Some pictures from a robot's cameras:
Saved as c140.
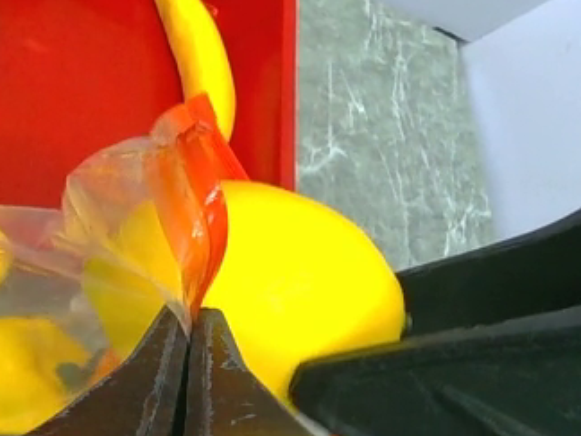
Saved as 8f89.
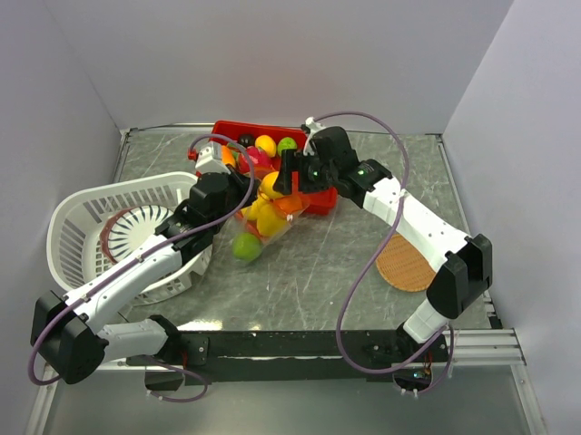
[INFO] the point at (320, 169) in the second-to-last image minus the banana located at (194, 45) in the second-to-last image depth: 11.2 centimetres.
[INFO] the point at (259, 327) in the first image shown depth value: 17.3 centimetres.
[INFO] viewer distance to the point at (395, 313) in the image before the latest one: 19.6 centimetres.
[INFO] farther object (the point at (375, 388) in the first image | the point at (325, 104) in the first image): The point at (325, 104) in the first image.
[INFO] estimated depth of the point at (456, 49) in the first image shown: 85.8 centimetres.
